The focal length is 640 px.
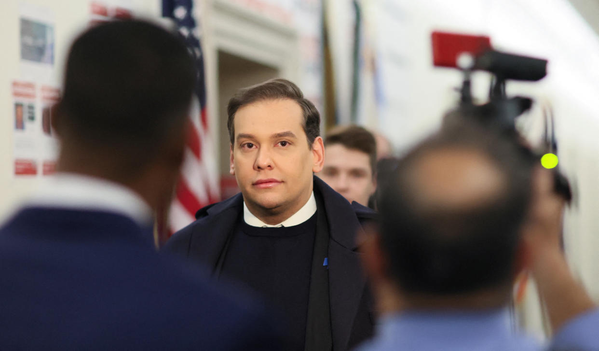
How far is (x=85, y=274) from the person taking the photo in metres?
0.87

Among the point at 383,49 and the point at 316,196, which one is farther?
the point at 383,49

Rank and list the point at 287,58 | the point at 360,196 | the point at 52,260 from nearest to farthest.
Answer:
the point at 52,260
the point at 360,196
the point at 287,58

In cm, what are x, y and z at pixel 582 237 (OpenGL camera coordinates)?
(375, -82, -855)

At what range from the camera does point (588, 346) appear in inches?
30.1

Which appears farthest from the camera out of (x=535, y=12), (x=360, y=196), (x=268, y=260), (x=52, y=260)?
(x=535, y=12)

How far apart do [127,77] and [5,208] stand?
2.30 m

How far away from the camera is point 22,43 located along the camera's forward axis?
3043 millimetres

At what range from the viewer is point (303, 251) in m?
2.18

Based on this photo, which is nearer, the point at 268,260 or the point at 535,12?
the point at 268,260

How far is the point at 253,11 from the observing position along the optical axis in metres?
4.98

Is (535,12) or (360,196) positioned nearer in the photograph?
(360,196)

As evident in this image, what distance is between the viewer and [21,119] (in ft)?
9.82

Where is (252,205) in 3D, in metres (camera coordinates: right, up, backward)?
(-0.16, -0.10, -2.21)

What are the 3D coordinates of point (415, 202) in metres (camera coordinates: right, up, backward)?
(0.14, -0.03, -0.79)

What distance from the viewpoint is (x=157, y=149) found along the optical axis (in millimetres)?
946

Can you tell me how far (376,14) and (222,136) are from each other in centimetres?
266

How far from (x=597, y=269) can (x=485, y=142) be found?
891 centimetres

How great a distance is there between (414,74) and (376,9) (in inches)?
47.8

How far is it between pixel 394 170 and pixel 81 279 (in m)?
0.44

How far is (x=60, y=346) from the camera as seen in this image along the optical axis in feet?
2.76

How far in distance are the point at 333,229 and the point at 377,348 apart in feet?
4.34

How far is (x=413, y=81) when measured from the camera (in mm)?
8008
